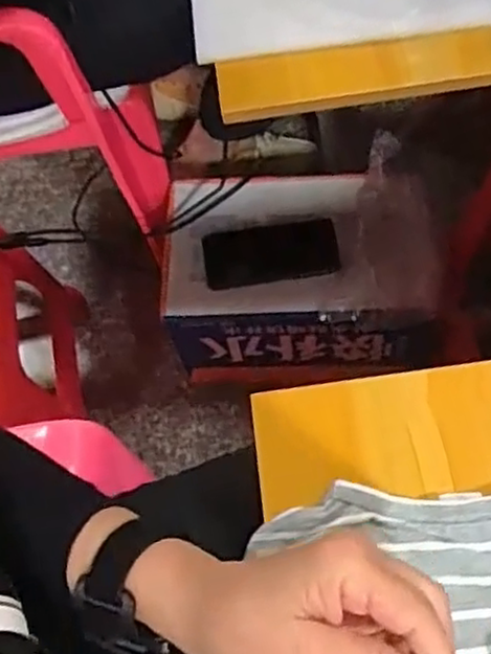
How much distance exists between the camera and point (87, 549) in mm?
367

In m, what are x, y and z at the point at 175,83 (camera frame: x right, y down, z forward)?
(-0.110, -0.392, 1.175)

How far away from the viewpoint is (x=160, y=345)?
109.1 cm

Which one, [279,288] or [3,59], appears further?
[279,288]

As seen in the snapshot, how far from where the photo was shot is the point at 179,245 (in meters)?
0.935

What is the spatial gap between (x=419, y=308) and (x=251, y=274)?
0.680 feet

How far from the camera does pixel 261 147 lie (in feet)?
3.823

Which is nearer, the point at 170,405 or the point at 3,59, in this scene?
the point at 3,59

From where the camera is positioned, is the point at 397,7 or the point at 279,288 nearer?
the point at 397,7

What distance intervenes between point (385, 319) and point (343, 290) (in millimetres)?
61

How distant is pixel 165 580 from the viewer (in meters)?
0.345

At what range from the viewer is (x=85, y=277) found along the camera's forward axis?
1.182m

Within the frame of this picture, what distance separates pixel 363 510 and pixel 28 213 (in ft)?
3.154

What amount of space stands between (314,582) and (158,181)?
725 millimetres

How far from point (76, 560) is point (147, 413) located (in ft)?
2.274

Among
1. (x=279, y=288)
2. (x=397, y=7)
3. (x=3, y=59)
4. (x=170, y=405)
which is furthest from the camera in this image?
(x=170, y=405)

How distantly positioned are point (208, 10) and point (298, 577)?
0.530 meters

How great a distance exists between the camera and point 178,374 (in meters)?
1.066

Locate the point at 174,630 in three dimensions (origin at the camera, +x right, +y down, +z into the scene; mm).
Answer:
(-32, 139, 342)

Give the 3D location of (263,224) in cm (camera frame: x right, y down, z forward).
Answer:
(2.5, -13.3, 94.3)

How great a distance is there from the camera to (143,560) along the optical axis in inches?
13.94

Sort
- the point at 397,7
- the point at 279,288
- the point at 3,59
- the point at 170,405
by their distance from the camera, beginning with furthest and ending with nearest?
1. the point at 170,405
2. the point at 279,288
3. the point at 3,59
4. the point at 397,7

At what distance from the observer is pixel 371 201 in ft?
3.033
